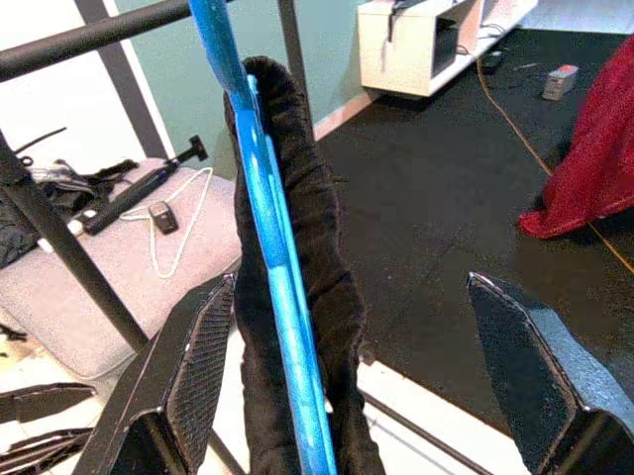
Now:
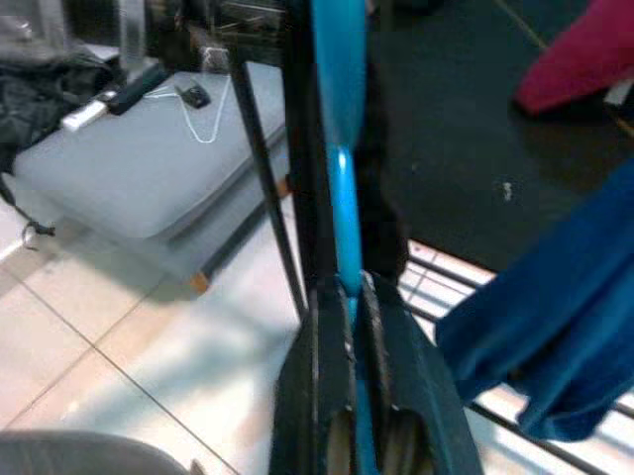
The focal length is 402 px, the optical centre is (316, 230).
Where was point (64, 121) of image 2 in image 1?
[40, 242]
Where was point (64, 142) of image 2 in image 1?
[37, 263]
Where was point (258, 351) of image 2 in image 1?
out of view
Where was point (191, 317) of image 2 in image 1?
hidden
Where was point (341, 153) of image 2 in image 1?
moved
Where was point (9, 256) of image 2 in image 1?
out of view
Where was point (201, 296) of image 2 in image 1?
hidden
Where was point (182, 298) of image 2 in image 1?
hidden
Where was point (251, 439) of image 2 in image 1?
out of view
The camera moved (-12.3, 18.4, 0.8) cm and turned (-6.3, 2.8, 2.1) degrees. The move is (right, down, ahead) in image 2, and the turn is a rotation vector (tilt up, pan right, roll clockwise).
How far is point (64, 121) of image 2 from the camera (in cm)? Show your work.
Match in image 1: (40, 242)
Lens distortion: small
Corrected for the turn = (40, 242) rotated by (6.3, -2.8, -2.1) degrees = (9, 208)
Shift in y = 208 − 121 = 87 px
Pixels from centre = 208 − 230 = -22 px
Depth = (focal length × move down − pixels from centre × move ahead) / shift = (402 × 18.4 − (-22) × 0.8) / 87 = (7396.8 − (-17.6)) / 87 = 7414.4 / 87 = 85.2 cm
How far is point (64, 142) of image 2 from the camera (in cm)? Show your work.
Match in image 1: (37, 263)
Lens distortion: small
Corrected for the turn = (37, 263) rotated by (6.3, -2.8, -2.1) degrees = (9, 230)
Shift in y = 230 − 142 = 88 px
Pixels from centre = 230 − 230 = 0 px
Depth = (focal length × move down − pixels from centre × move ahead) / shift = (402 × 18.4 − 0 × 0.8) / 88 = (7396.8 − 0) / 88 = 7396.8 / 88 = 84.1 cm
